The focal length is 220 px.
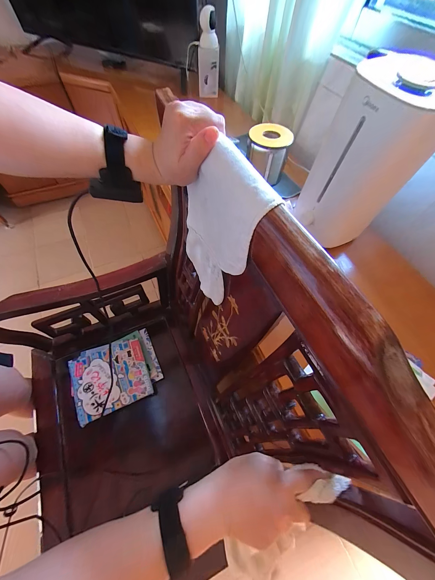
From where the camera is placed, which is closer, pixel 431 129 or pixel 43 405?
pixel 431 129

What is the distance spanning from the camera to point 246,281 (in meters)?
0.275

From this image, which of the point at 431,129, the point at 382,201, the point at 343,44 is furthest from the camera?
the point at 343,44

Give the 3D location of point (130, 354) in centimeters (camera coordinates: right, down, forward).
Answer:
(-26.8, 19.9, 68.0)

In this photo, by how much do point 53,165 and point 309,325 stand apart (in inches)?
12.32

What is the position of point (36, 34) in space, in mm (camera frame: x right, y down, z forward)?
(-773, -1089, 939)

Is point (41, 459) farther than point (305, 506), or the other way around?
point (41, 459)

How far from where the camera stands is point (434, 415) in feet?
0.415

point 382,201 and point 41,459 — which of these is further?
point 41,459

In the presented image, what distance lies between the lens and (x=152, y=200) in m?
1.234

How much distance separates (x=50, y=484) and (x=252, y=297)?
768mm

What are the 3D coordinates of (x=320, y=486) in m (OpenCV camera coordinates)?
(0.117, 0.224, 0.251)

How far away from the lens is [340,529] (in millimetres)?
249

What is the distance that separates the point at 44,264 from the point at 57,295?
108.5 cm

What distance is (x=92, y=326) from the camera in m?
0.742

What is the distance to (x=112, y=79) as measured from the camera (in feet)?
3.362

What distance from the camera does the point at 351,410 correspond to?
6.74 inches

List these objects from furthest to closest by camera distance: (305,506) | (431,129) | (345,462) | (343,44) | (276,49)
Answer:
(276,49), (343,44), (431,129), (305,506), (345,462)

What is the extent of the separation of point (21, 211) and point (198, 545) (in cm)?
173.1

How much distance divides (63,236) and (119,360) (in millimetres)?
1124

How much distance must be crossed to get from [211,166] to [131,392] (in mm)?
641

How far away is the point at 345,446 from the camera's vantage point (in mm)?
221

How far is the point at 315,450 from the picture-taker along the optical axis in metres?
0.265
